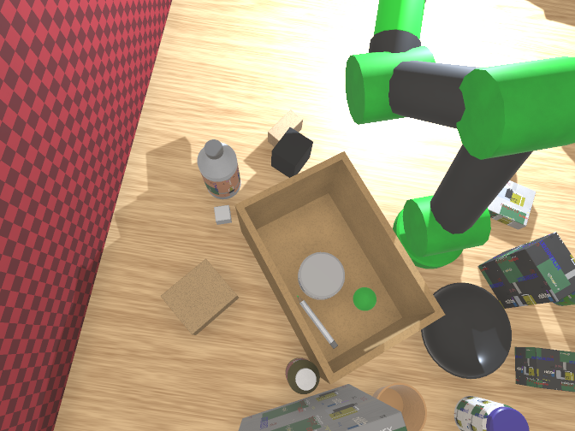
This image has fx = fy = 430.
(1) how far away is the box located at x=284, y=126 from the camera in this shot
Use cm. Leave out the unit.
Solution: 85.5
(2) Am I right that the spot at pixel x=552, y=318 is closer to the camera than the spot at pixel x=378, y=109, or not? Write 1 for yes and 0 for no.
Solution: 0
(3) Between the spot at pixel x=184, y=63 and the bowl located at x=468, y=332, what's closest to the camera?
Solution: bowl located at x=468, y=332
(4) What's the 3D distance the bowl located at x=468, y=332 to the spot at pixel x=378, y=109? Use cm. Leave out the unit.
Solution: 45.7
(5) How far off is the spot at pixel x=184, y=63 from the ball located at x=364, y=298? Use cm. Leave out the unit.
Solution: 61.9
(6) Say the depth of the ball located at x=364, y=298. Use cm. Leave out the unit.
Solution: 76.7
